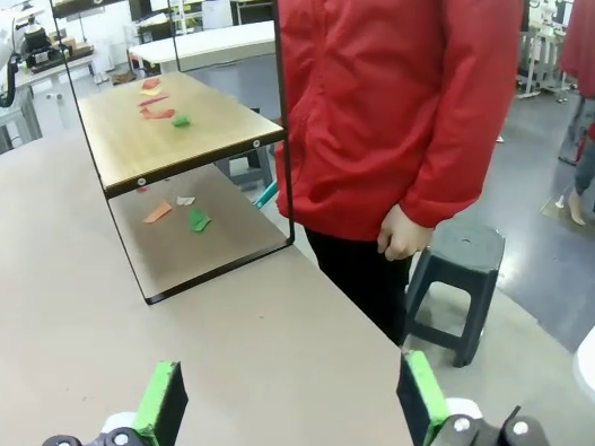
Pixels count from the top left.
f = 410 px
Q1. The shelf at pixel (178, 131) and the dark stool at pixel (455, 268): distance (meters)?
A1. 0.961 m

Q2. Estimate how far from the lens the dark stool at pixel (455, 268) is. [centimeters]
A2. 115.9 cm

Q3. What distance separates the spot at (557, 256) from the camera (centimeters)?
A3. 173.9 cm

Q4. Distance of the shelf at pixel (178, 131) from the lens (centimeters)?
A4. 46.3 cm

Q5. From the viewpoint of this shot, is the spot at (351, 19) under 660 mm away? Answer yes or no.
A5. yes

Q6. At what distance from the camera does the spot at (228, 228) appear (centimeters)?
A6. 57.7 cm

